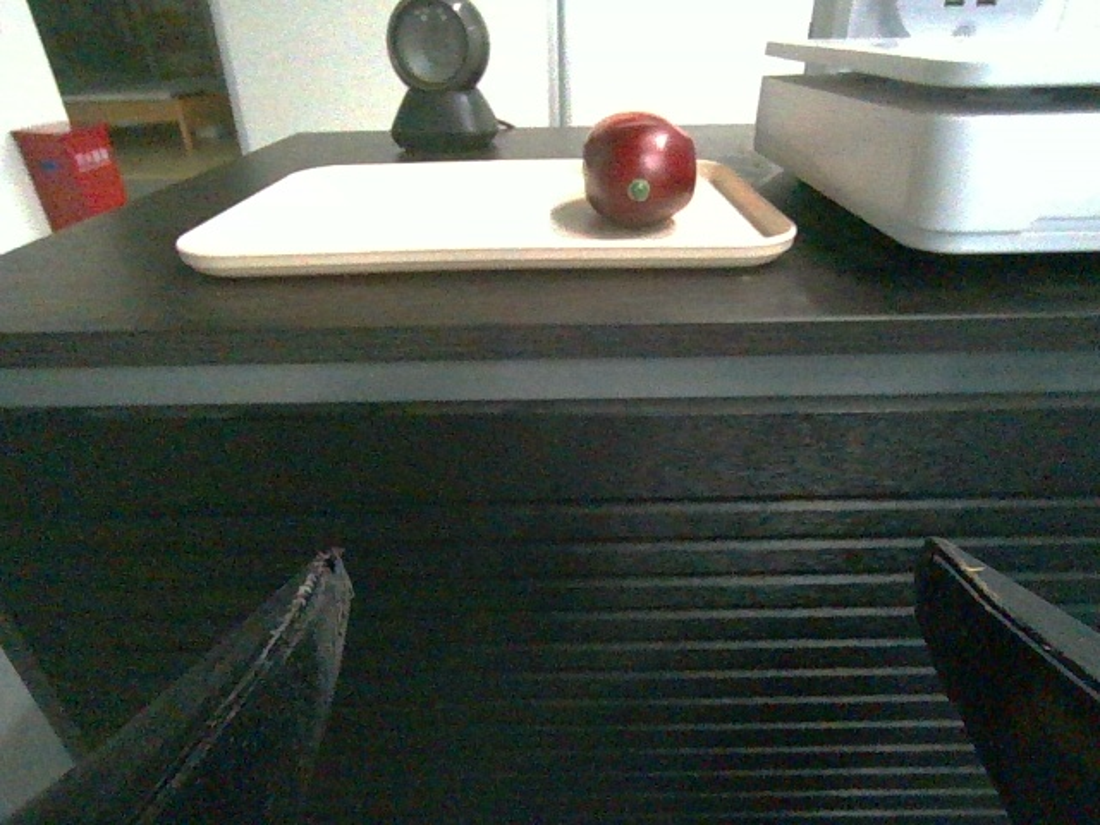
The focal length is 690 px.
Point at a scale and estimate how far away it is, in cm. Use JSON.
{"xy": [937, 153], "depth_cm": 27.6}
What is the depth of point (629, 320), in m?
0.27
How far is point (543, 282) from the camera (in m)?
0.31
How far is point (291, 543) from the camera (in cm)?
31.3
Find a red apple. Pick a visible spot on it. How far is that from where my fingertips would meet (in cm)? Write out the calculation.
Where the fingertips would meet: pixel (626, 581), depth ≈ 10.0 cm
Red apple: pixel (638, 169), depth ≈ 34.9 cm
Forward = object depth − fingertip depth = 34.9 − 10.0 = 24.9 cm
Right of the fingertips ≈ 2.7 cm
Down from the fingertips ≈ -15.2 cm
Distance = √(forward² + right² + down²) = √(24.9² + 2.7² + (-15.2)²) = 29.3 cm
